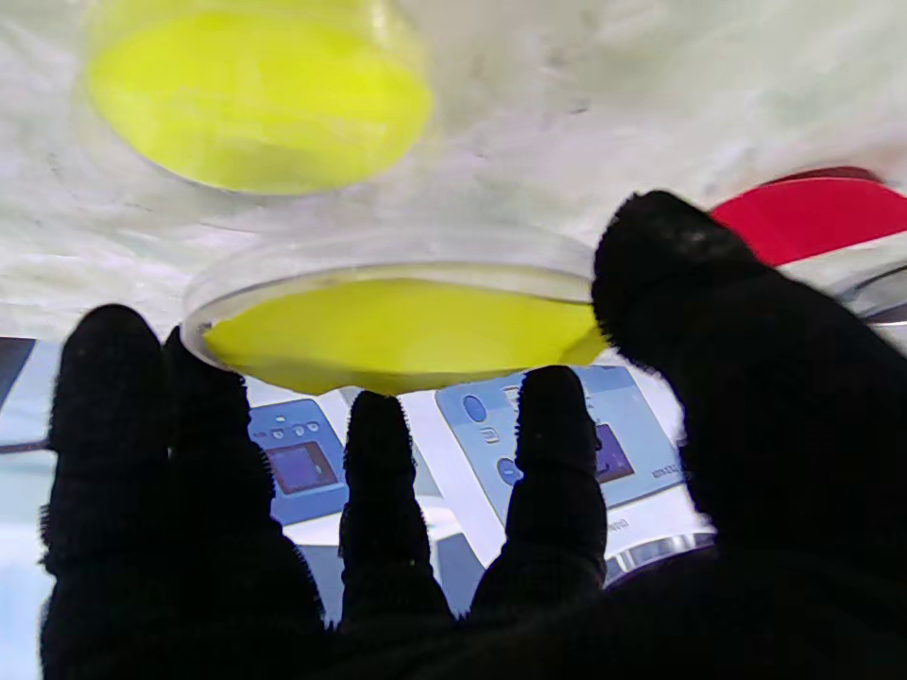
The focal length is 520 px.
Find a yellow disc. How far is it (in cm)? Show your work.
Position in the image: (265, 102)
Opposite edges: (90, 97), (429, 108)
Span in the image = sqrt((429 - 90)^2 + (108 - 97)^2) = 339 px
Actual span ≈ 8.4 cm
Distance = focal length * actual span / span in the image = 520 * 8.4 / 339 = 12.9 cm
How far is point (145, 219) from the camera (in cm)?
18.4
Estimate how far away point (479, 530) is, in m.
0.478
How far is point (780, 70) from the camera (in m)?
0.131
